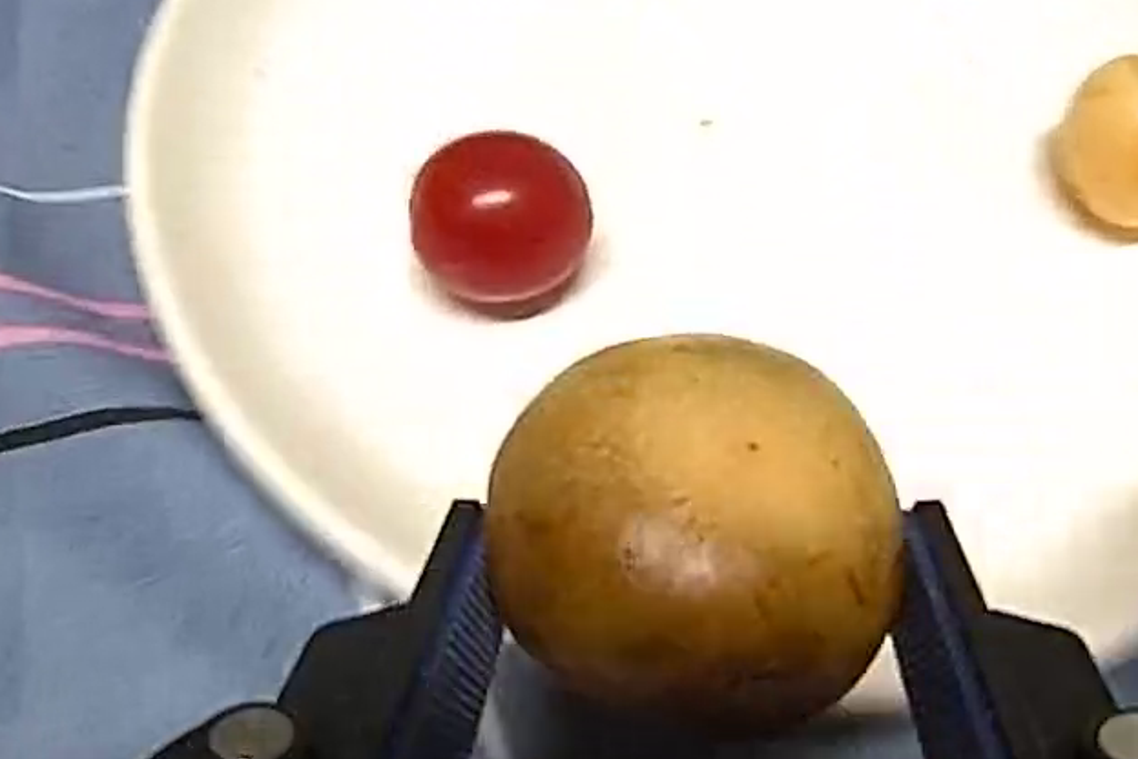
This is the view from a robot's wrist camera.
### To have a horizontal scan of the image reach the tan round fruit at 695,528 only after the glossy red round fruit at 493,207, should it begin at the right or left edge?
left

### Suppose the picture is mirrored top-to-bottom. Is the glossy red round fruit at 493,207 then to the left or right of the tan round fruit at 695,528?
left

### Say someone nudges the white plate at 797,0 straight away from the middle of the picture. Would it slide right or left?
right

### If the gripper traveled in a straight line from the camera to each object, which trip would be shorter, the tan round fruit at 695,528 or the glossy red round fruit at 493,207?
the tan round fruit

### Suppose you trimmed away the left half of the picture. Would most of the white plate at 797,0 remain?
yes

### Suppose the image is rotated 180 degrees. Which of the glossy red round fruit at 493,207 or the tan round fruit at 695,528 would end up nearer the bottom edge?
the glossy red round fruit

